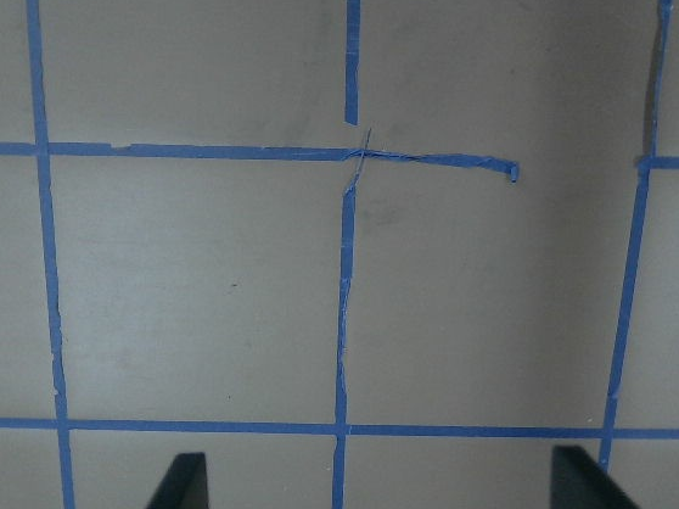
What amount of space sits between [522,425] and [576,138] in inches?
9.89

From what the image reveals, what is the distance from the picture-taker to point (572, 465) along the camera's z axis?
5.24 inches

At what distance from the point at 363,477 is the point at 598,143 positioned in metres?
0.350

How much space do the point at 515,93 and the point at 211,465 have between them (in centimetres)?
41.0

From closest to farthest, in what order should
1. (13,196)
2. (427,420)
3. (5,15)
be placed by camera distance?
1. (5,15)
2. (13,196)
3. (427,420)

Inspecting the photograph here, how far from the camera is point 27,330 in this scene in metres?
0.479

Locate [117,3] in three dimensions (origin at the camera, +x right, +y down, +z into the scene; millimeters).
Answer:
(-167, -190, 425)

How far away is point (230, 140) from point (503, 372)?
0.302 meters

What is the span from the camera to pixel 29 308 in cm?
47.5

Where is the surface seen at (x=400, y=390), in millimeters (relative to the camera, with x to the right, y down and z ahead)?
(54, 119, 496)

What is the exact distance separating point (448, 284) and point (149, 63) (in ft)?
0.973

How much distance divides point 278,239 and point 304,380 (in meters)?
0.127

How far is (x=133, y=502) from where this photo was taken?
0.515 metres

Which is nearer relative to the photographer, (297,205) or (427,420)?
(297,205)

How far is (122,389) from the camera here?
0.491m

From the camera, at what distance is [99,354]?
1.590 ft

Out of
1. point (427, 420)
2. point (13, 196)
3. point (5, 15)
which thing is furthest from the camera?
point (427, 420)

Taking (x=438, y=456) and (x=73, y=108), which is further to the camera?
(x=438, y=456)

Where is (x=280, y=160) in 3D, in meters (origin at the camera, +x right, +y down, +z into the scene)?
(-0.047, -0.076, 0.453)

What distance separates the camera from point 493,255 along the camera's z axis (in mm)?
472

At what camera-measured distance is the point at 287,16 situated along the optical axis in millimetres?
430

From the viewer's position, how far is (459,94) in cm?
44.5

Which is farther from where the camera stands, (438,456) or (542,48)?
(438,456)
